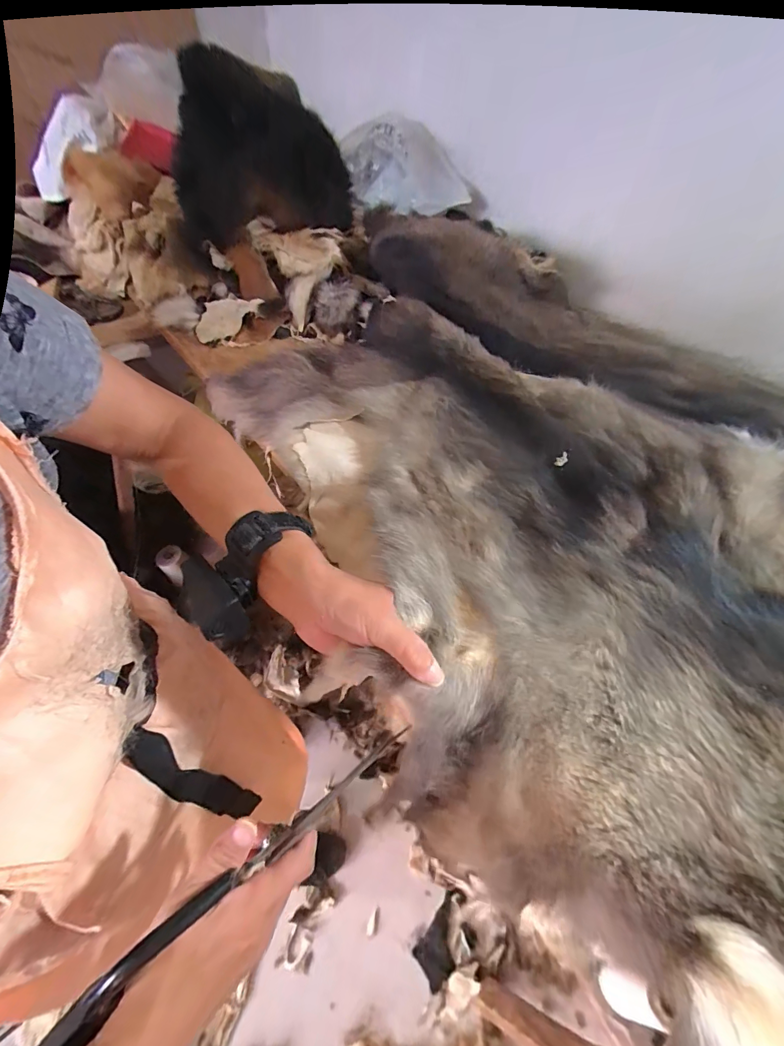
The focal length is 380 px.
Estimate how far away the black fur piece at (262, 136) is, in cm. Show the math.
Endpoints: (201, 41), (201, 258)
Physical span ≈ 38.0 cm
Apparent span = 258 − 41 = 217 px
Depth = focal length × physical span / apparent span = 380 × 38.0 / 217 = 66.5 cm
